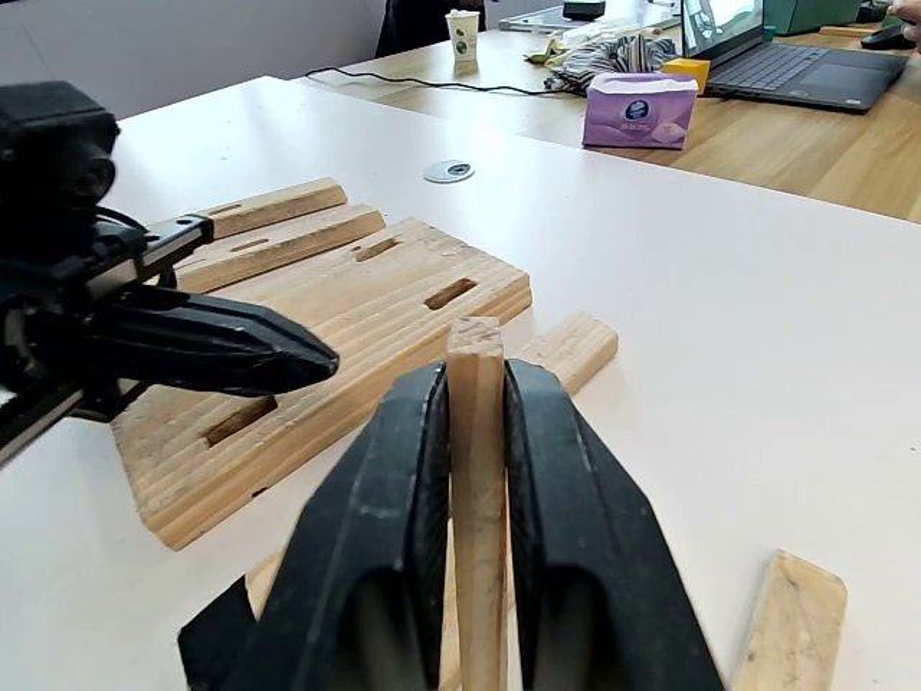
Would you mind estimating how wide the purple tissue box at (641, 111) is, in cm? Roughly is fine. 11 cm
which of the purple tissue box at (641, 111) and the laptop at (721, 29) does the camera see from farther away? the laptop
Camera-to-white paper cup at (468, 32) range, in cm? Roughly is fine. Somewhere near 98 cm.
